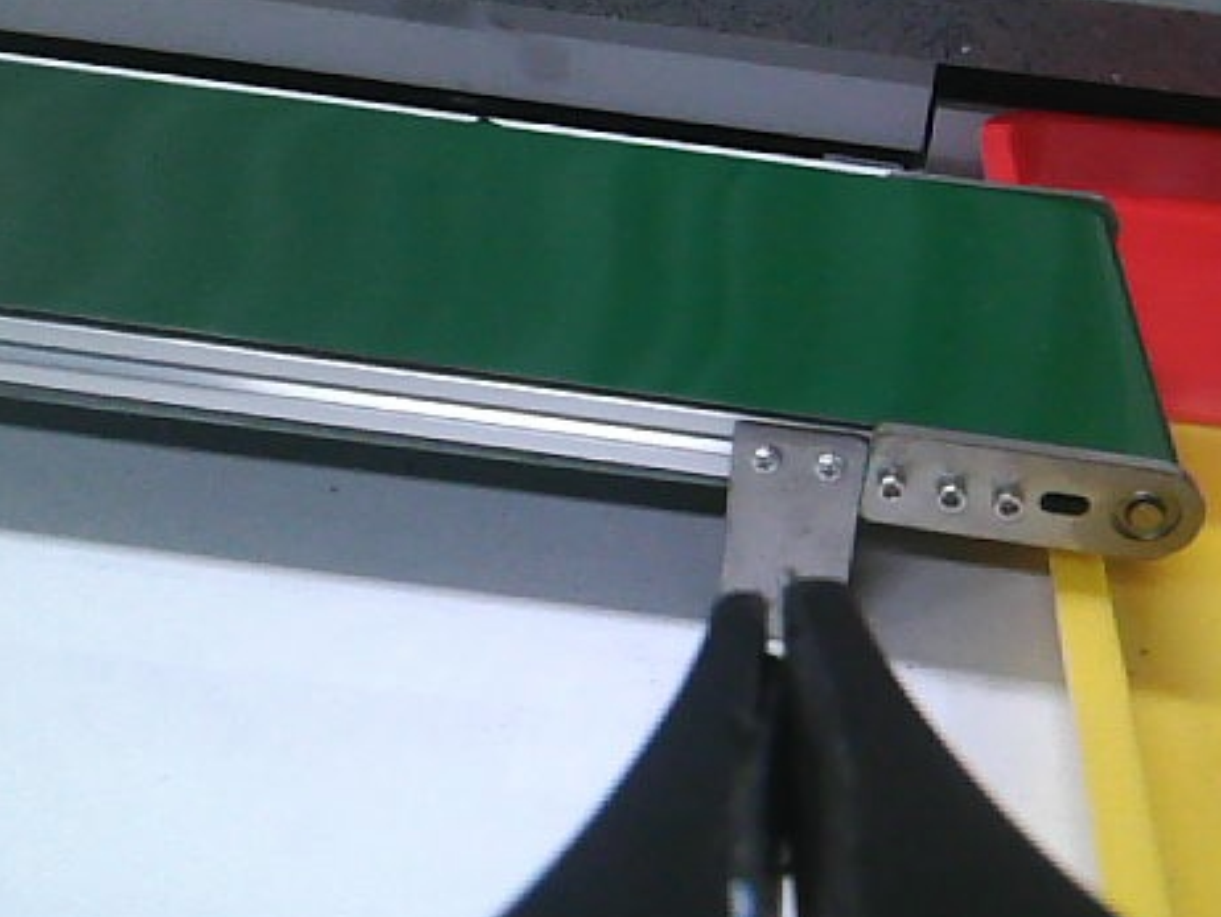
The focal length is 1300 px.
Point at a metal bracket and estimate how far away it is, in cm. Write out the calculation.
Position in the image: (796, 476)
Edges: (729, 518), (855, 532)
Size in the image = √((855 − 729)² + (532 − 518)²) = 127 px
Physical size ≈ 3.2 cm
Depth = focal length × physical size / size in the image = 1300 × 3.2 / 127 = 32.8 cm
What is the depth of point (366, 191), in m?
0.40
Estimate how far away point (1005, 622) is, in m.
0.36
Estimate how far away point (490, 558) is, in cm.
36.5
